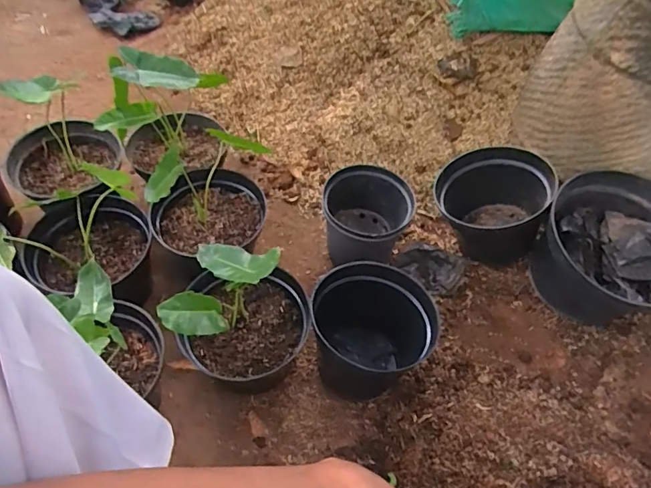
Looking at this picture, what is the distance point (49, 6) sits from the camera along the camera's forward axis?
123.2 centimetres

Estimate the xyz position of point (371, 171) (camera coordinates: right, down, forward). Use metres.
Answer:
(0.079, -0.124, 0.848)

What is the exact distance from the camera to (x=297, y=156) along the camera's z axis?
1001mm

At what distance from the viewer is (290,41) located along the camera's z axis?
1.07 meters

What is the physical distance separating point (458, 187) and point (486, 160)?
70 mm

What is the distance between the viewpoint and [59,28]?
3.983 feet

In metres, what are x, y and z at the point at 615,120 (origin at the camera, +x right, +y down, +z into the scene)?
(0.454, -0.193, 0.776)

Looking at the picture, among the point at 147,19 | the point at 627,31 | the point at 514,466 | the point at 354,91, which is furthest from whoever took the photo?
the point at 147,19

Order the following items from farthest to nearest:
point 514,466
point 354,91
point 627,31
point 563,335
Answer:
1. point 354,91
2. point 563,335
3. point 627,31
4. point 514,466

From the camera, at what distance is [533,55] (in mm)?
1001

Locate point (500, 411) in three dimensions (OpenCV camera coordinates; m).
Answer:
(0.243, 0.232, 0.685)

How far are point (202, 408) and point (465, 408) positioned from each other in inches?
14.73

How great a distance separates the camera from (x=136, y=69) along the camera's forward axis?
75.2 cm

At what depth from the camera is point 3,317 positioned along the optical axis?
0.31 m

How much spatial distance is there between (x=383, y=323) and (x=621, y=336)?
15.67 inches

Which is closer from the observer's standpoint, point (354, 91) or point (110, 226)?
point (110, 226)

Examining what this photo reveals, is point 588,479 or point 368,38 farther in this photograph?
point 368,38

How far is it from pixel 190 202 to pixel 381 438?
47.5 centimetres

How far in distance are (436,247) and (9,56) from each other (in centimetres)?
106.8

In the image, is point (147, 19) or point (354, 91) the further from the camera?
point (147, 19)

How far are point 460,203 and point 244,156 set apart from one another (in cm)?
44.3

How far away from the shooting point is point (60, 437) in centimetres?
35.5

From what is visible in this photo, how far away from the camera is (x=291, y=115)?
103.7cm
